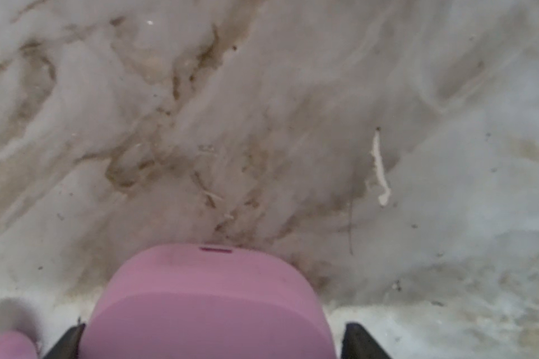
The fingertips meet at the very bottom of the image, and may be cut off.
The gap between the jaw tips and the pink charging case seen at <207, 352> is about 13 mm.
